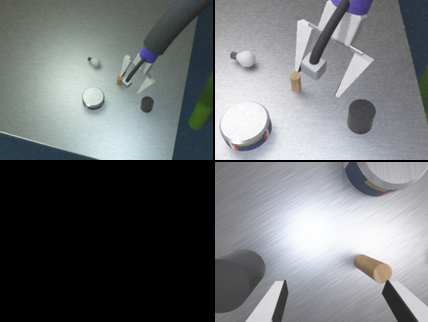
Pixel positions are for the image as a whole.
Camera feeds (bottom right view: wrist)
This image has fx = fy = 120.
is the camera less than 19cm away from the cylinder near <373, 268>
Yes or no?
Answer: Yes.
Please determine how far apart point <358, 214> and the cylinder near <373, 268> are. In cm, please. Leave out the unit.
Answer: 6.9
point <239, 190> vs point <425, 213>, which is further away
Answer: point <425, 213>
